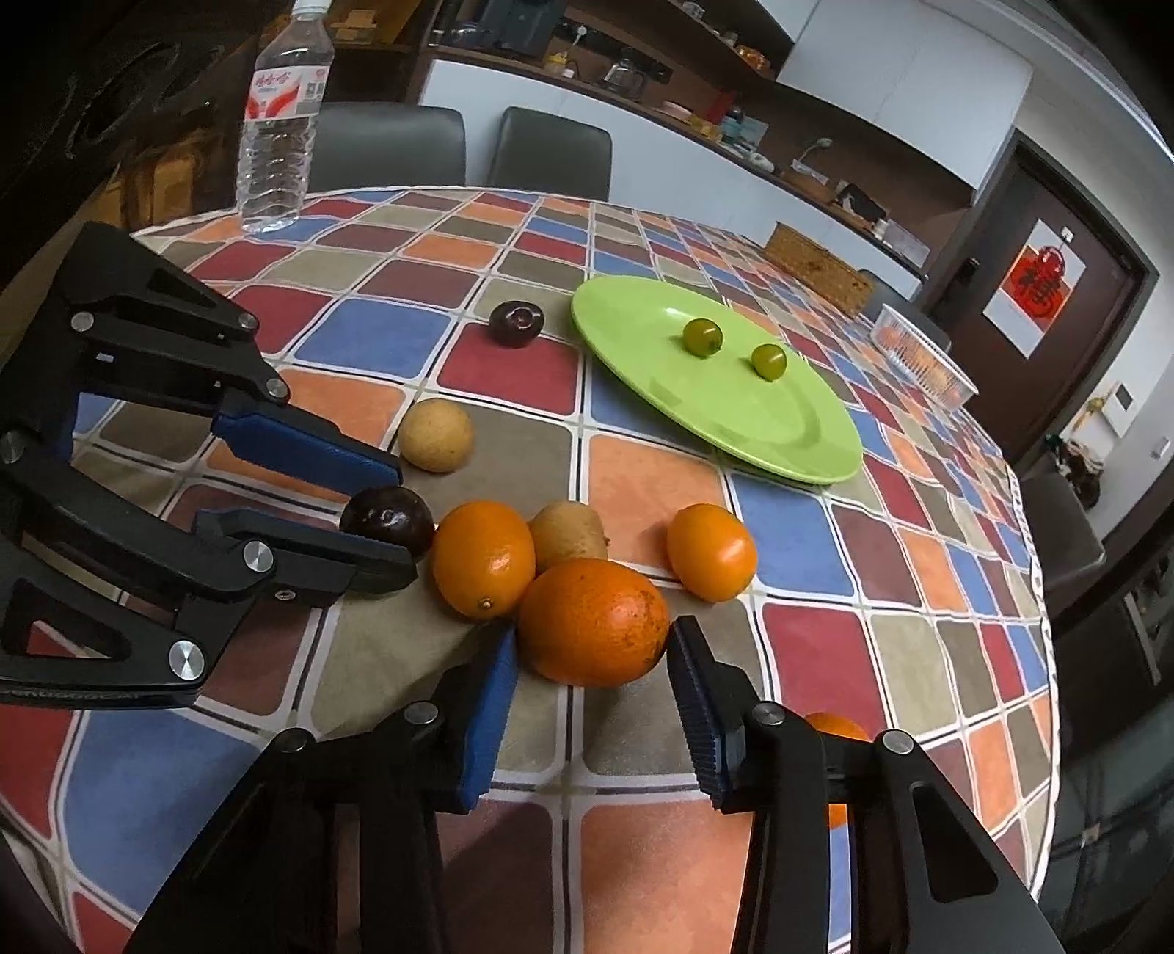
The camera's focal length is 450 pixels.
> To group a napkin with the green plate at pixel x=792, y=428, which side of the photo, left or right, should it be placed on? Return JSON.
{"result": "right"}
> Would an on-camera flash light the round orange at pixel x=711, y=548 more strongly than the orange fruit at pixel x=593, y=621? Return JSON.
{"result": "no"}
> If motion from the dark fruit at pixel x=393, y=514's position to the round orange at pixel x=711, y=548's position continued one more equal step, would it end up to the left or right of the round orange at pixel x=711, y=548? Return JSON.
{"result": "right"}
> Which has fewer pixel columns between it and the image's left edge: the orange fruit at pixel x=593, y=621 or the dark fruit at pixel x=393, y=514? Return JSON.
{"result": "the dark fruit"}
